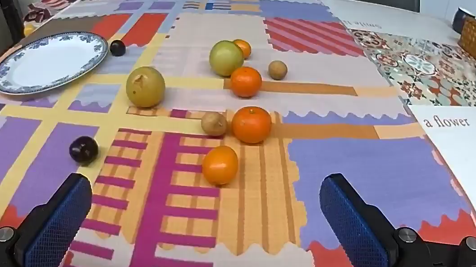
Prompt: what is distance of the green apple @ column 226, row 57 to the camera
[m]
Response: 0.370 m.

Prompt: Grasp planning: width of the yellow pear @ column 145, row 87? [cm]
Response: 4.7 cm.

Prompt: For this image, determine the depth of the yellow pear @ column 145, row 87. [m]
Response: 0.313 m.

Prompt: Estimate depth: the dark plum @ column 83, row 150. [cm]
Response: 25.0 cm.

